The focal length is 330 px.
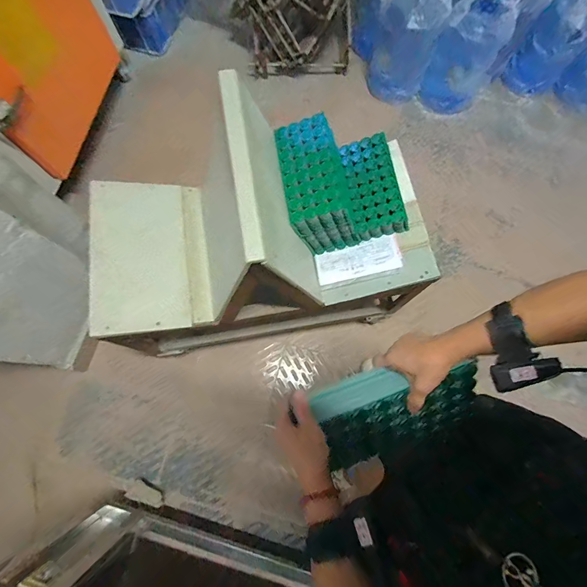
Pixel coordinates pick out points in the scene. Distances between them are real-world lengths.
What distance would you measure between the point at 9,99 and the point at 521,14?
1.878m

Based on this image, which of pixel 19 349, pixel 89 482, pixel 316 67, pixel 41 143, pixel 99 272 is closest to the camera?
pixel 99 272

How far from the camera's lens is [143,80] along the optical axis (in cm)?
156.3

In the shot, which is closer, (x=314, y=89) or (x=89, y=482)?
(x=89, y=482)

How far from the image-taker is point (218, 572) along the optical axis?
1.030 meters

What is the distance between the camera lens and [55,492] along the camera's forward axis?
1218 millimetres

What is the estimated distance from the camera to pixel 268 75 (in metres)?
1.589

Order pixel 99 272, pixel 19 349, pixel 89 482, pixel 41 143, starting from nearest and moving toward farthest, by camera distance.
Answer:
pixel 99 272, pixel 19 349, pixel 41 143, pixel 89 482

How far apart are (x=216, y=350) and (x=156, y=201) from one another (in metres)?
0.657

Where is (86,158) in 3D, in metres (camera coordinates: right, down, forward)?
(-0.932, -0.607, 1.479)

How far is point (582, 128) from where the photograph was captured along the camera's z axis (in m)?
1.648

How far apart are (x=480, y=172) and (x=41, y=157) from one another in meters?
1.846

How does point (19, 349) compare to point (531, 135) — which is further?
point (531, 135)

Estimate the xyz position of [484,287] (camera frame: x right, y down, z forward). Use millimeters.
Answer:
(801, -26, 1377)

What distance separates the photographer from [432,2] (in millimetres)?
1237

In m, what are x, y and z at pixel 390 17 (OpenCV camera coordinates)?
(0.388, -1.108, 1.316)

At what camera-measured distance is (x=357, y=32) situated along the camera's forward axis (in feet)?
5.152

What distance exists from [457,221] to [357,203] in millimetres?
792

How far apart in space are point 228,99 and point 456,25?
3.920 ft

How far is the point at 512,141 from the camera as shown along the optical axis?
168.8cm

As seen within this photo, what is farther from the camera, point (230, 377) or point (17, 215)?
point (230, 377)

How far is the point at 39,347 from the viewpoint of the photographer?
1003 millimetres
